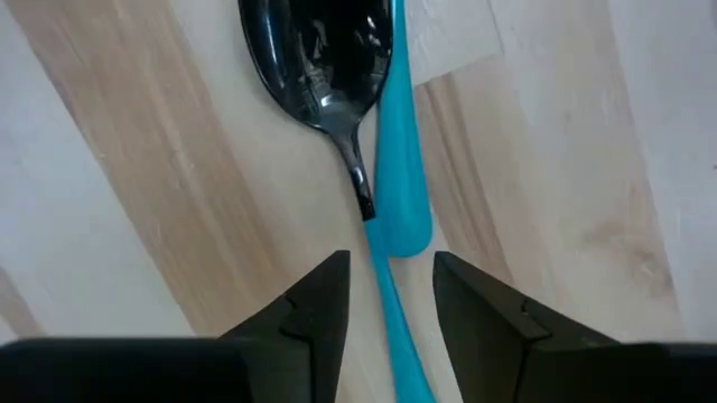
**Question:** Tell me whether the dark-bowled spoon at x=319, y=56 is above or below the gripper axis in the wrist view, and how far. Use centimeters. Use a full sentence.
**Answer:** The end-effector-frame vertical offset from the gripper line to the dark-bowled spoon at x=319, y=56 comes out to 5.9 cm up.

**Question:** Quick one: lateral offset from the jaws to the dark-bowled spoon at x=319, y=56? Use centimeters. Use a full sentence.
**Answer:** The TCP must translate sideways to align with the dark-bowled spoon at x=319, y=56, by 2.2 cm to the left.

